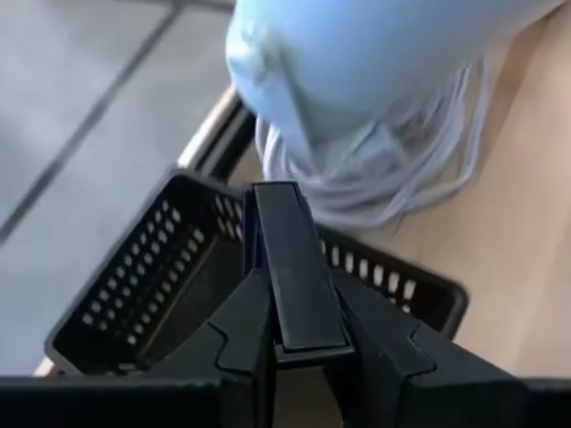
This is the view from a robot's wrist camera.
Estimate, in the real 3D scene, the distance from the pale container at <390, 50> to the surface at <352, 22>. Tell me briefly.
Around 0.7 inches, point to point.

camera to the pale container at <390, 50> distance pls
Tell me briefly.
6.0 inches.

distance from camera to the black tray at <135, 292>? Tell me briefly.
Roughly 8.7 inches.

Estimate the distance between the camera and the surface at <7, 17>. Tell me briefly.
Approximately 92.2 inches.

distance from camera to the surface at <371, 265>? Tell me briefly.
Around 7.0 inches.

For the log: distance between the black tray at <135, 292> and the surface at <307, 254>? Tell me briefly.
Estimated: 6.1 inches.

